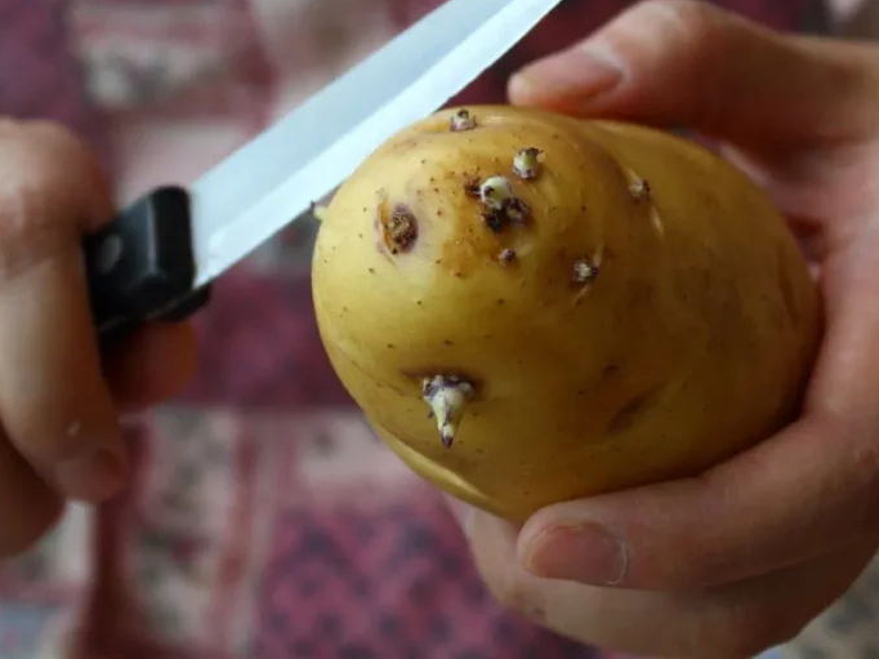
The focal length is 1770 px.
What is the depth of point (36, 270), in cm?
31.0
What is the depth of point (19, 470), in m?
0.327
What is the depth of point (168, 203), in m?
0.305
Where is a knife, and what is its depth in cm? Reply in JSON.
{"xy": [322, 139], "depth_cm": 29.3}
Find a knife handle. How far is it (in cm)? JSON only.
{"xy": [142, 267], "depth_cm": 30.2}
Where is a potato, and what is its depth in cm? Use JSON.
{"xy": [558, 304], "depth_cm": 24.2}
